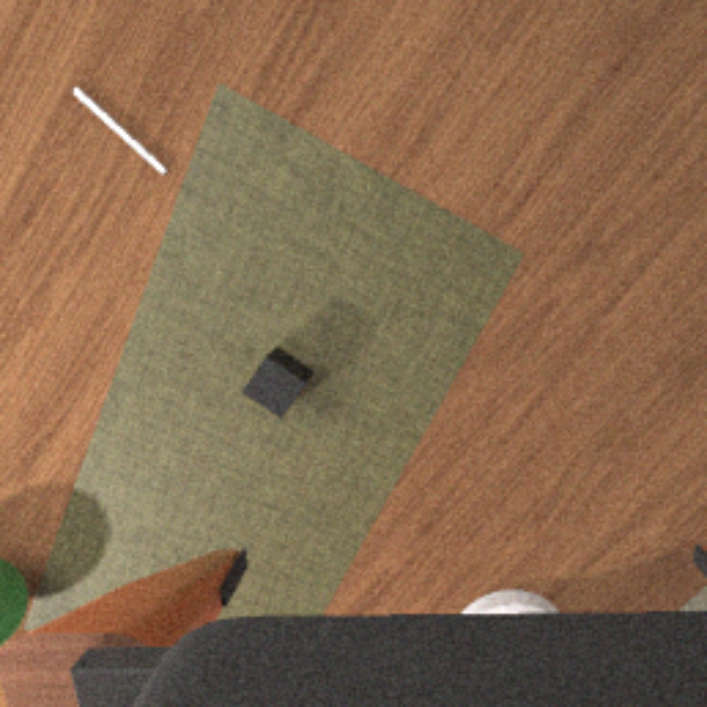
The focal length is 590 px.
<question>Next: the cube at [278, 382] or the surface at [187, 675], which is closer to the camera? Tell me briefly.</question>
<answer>The surface at [187, 675], by the look of it.</answer>
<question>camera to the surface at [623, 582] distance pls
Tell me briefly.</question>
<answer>Close to 16 inches.</answer>
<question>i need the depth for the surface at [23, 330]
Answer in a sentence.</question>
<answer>The depth is 16 inches.</answer>
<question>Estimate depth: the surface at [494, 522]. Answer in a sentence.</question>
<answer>I'd estimate 16 inches.</answer>
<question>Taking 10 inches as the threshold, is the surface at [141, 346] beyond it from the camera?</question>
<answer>yep</answer>
